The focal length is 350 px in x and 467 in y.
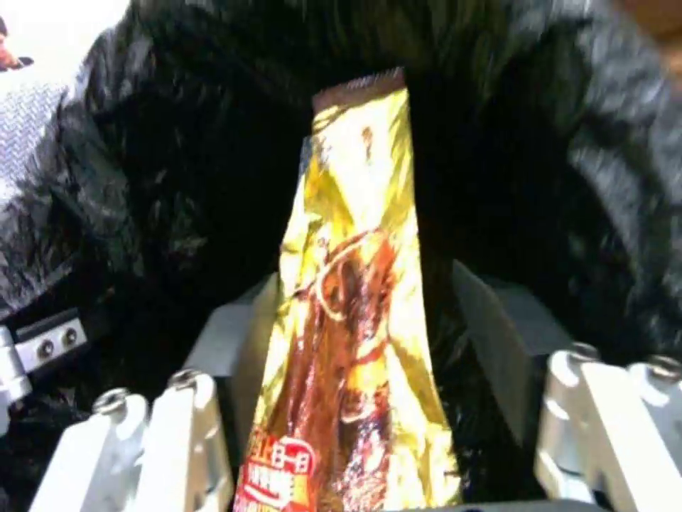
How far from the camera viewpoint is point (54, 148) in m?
0.183

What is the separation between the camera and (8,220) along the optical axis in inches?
6.86

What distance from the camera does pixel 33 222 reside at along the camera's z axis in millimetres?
181

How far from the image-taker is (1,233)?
0.569ft

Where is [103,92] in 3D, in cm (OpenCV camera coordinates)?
(-12.7, -6.4, 18.6)

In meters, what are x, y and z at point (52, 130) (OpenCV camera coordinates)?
(-0.149, -0.047, 0.179)

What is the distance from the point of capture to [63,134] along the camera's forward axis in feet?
0.601

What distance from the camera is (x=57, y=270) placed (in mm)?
185

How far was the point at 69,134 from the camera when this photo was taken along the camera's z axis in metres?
0.185

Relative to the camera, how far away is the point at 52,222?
186 mm

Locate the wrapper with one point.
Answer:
(355, 321)
